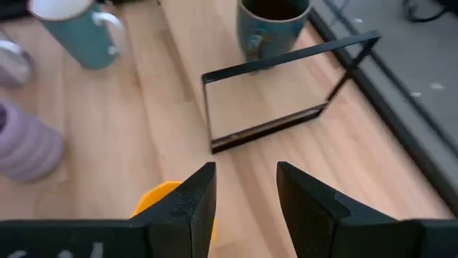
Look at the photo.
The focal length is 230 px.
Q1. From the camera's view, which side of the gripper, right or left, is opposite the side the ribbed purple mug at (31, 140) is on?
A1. right

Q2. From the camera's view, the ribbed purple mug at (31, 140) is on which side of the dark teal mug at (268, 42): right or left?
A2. left

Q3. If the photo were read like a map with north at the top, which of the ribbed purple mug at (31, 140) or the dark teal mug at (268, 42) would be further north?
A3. the dark teal mug

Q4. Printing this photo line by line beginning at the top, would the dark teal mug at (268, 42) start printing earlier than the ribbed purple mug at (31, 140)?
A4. yes

